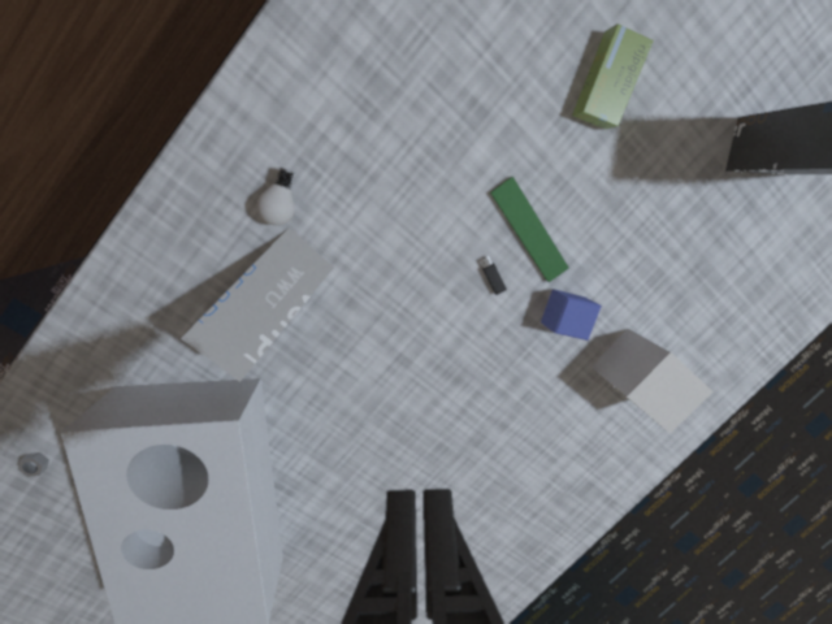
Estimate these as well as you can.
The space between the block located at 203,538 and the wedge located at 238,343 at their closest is 3.1 cm.
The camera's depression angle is 72 degrees.
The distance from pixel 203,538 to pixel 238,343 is 15.1 cm.
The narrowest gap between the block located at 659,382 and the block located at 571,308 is 4.0 cm.
